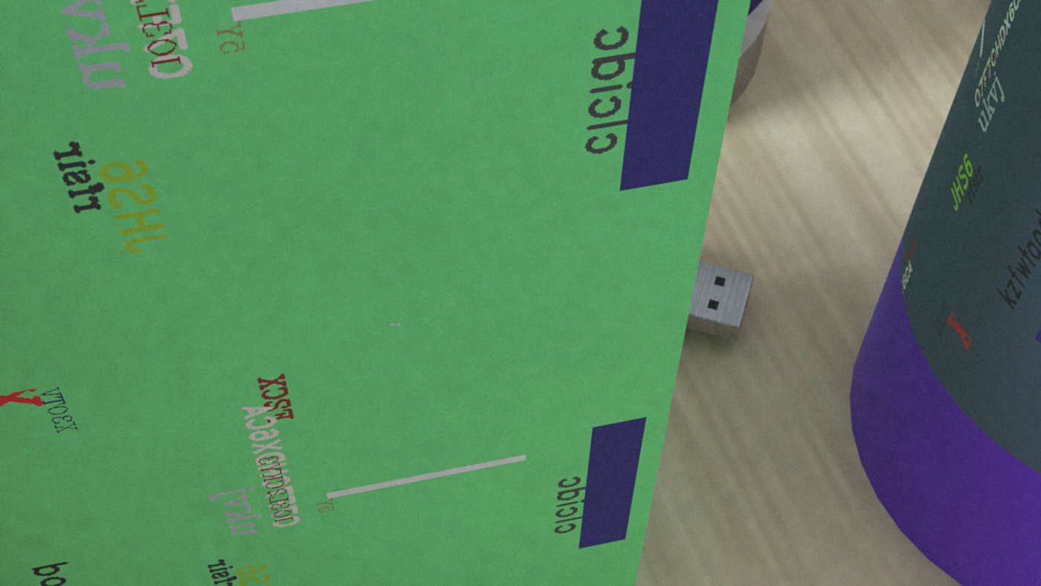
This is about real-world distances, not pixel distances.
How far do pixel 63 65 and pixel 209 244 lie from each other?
0.027 m

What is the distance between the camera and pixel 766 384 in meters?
0.267

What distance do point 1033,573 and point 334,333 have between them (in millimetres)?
130

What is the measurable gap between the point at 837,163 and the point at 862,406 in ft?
0.199

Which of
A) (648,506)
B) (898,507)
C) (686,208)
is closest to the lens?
(686,208)

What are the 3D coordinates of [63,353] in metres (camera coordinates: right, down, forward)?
(-0.045, 0.006, 0.147)

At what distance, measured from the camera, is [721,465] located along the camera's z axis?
0.257 metres

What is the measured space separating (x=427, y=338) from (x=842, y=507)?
117mm

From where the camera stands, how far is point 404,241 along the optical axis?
145 mm

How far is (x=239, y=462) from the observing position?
17.2 centimetres

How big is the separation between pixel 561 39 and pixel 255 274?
0.127 ft

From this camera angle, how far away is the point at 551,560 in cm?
21.5

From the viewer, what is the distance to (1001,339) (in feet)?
0.661

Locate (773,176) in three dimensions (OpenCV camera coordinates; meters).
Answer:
(0.049, -0.023, 0.293)

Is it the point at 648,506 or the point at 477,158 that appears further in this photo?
the point at 648,506

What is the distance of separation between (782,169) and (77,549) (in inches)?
6.44

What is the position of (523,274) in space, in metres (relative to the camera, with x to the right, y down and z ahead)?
(0.000, -0.002, 0.154)

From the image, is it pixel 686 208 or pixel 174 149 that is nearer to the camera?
pixel 174 149

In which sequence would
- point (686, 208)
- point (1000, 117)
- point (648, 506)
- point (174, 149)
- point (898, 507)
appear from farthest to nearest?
point (898, 507), point (648, 506), point (1000, 117), point (686, 208), point (174, 149)

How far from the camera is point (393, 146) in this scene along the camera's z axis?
13.3 cm

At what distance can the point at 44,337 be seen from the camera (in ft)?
0.474

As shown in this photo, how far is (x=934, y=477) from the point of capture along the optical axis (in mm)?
234

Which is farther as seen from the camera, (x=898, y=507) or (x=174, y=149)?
(x=898, y=507)
